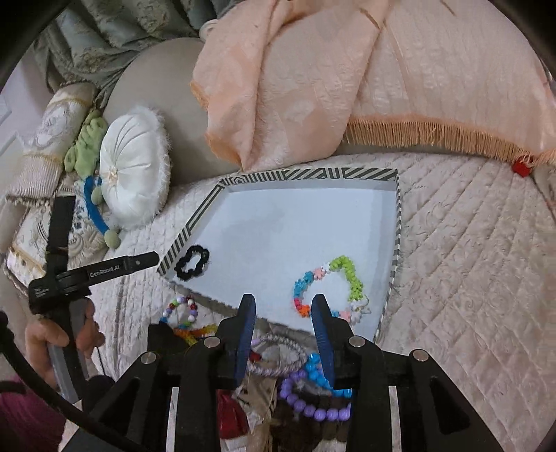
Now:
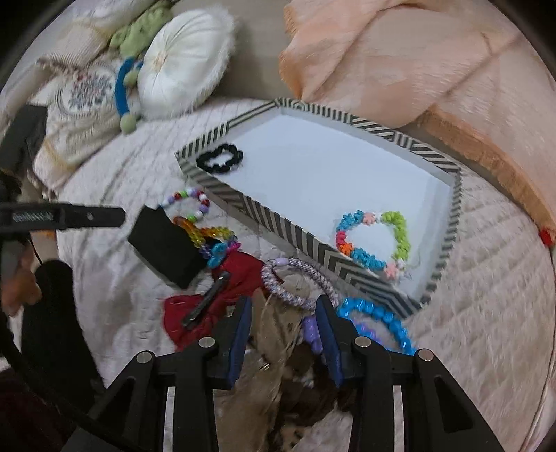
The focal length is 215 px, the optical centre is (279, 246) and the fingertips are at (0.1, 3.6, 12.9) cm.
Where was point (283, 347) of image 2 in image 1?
[267, 406]
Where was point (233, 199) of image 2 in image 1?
[210, 300]
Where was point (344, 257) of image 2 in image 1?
[302, 322]
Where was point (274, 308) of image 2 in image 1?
[254, 381]
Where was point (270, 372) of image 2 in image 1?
[262, 424]
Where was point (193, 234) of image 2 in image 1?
[189, 340]
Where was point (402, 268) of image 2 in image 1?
[356, 309]
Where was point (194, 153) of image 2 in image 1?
[171, 264]
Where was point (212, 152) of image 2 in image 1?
[185, 257]
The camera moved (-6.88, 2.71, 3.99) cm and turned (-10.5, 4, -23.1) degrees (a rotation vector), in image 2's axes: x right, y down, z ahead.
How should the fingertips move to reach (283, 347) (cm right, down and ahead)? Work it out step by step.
In image 1: (267, 406)
Lens distortion: too large to triangulate
Depth ≈ 12.0 cm
Right of the camera ≈ 0.2 cm
Down from the camera ≈ 6.1 cm
From the fingertips = (right, down, depth) - fingertips = (0.2, 6.1, 12.0) - (0.1, 3.6, 12.9) = (0.1, 2.5, -0.9) cm
Between the fingers? no
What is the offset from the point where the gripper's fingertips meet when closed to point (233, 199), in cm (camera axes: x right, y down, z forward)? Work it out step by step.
In image 1: (210, 300)
Lens distortion: too large to triangulate
Depth ≈ 21.1 cm
Right of the camera ≈ -4.7 cm
Down from the camera ≈ -4.8 cm
From the fingertips = (right, down, depth) - fingertips = (-4.7, -4.8, 21.1) - (0.1, 3.6, 12.9) = (-4.8, -8.4, 8.2) cm
Between the fingers? no
